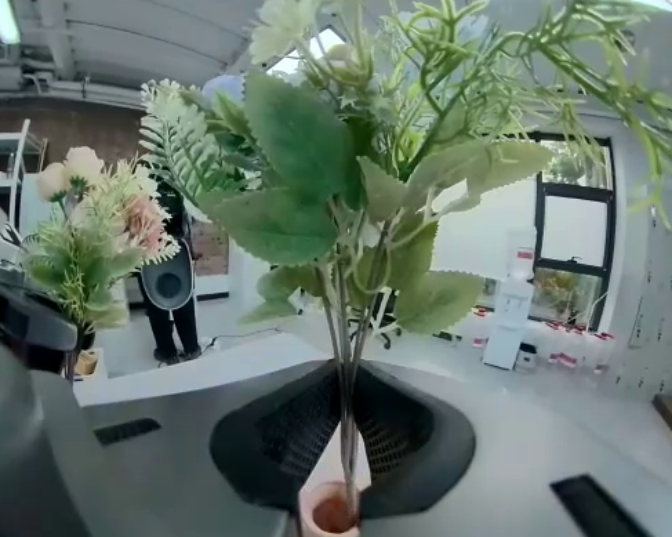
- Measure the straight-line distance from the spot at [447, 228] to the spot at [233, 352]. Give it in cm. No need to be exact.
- Roughly 268 centimeters.
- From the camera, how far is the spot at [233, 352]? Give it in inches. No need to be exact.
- Roughly 19 inches.
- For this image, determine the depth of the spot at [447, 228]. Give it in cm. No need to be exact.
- Roughly 243 centimeters.
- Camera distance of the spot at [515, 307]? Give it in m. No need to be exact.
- Roughly 1.48 meters.
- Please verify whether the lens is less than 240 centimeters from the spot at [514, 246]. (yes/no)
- Yes.
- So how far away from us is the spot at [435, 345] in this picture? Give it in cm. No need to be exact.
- Roughly 204 centimeters.
